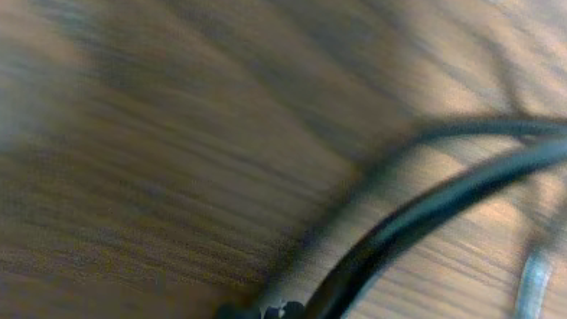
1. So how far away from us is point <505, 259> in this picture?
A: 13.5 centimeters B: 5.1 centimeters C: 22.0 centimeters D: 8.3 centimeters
A
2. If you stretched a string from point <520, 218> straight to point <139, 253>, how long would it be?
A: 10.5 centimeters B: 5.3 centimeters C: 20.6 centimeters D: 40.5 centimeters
A
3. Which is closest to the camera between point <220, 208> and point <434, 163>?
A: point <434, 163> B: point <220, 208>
B
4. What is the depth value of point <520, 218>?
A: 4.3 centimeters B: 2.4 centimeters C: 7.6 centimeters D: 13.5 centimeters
D
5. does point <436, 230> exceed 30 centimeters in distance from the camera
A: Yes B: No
B
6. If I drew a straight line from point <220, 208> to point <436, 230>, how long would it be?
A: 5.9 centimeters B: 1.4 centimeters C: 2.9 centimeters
A
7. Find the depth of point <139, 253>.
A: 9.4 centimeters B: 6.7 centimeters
A
